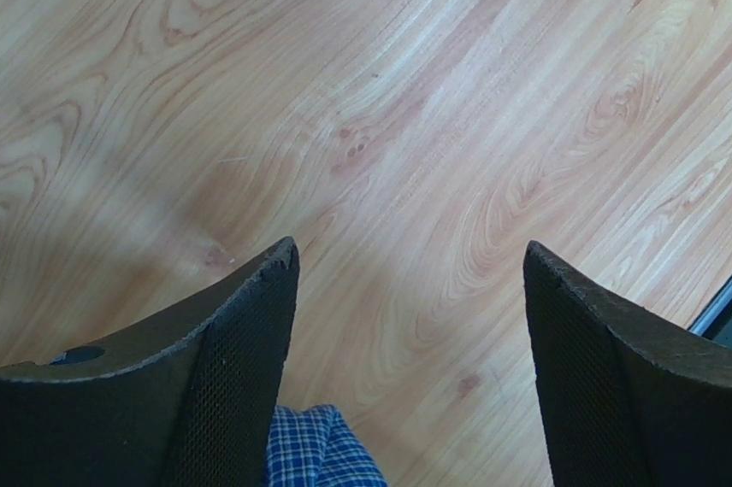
<question>Is the blue cloth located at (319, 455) leftwards compared to the claw?
Options: Yes | No</question>
<answer>Yes</answer>
